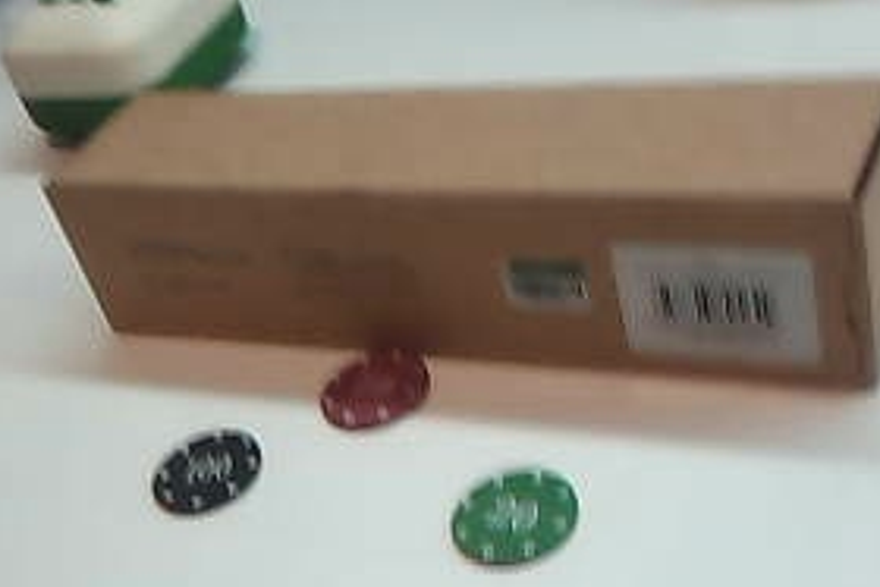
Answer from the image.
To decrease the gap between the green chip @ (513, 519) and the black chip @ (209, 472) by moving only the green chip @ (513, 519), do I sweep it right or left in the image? left
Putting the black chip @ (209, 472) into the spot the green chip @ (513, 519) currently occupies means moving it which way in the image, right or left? right
